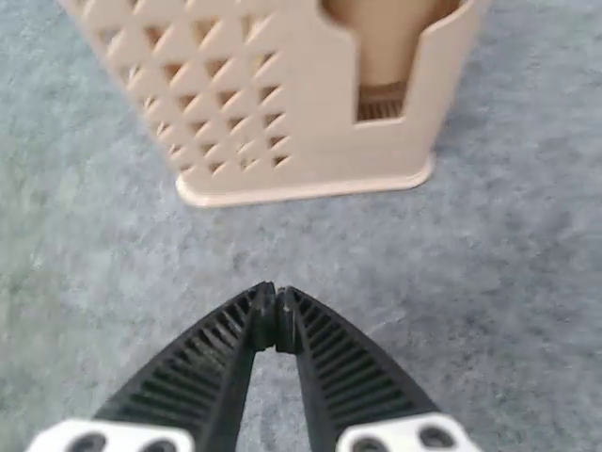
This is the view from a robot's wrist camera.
(1) From the surface at 179,64, how far is the surface at 146,75? Use centimeters.
Solution: 1.3 cm
(2) Is it the case that the surface at 300,78 is closer to the camera than the surface at 403,334?
A. Yes B. No
Solution: A. Yes
(3) For this photo, is the surface at 457,356 or the surface at 179,64 closer to the camera?
A. the surface at 179,64 B. the surface at 457,356
Solution: A. the surface at 179,64
(4) Tell me if the surface at 541,182 is beyond 9.7 cm from the camera.
A. No B. Yes
Solution: B. Yes
(5) need distance the surface at 541,182 to the surface at 21,50
A. 60.6 cm B. 100.3 cm C. 36.7 cm
Solution: C. 36.7 cm
(6) Estimate how far from the lens the surface at 21,50 is.
A. 8.7 cm B. 16.5 cm C. 31.3 cm
Solution: C. 31.3 cm
(7) Distance of the surface at 300,78 relative to the surface at 403,334?
A. 12.5 cm B. 8.3 cm
Solution: A. 12.5 cm
(8) How far does the surface at 146,75 lie from the point of view of this shot?
A. 15.7 cm B. 7.1 cm
Solution: A. 15.7 cm
